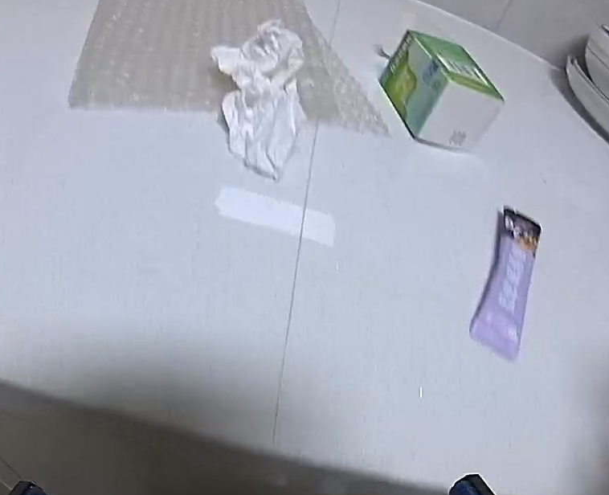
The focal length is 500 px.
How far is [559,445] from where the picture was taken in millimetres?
197

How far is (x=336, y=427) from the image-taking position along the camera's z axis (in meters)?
0.17

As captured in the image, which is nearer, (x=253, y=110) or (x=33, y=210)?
(x=33, y=210)

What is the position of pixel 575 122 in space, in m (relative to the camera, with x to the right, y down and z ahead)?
(0.286, -0.145, 0.459)

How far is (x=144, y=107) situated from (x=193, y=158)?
2.06 inches

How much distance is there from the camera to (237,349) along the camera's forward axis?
182 millimetres

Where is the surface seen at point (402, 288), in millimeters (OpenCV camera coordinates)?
(46, 18, 227)

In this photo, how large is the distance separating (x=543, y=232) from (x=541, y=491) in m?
0.17

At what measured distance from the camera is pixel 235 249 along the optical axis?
0.21 metres

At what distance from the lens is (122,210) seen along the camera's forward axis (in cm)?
21.1

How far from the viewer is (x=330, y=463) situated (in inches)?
6.48

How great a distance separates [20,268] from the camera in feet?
0.58

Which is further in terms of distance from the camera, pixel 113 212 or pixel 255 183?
pixel 255 183

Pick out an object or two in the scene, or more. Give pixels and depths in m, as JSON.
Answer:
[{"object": "green-and-white carton", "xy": [440, 90], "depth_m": 0.286}, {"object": "purple snack wrapper", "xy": [508, 287], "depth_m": 0.242}, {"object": "crumpled white tissue", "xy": [263, 94], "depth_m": 0.266}]

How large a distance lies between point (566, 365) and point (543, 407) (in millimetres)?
35

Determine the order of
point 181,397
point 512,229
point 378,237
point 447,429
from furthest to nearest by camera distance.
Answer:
point 512,229
point 378,237
point 447,429
point 181,397

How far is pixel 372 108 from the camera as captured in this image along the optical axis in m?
0.32

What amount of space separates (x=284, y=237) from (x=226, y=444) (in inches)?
3.90
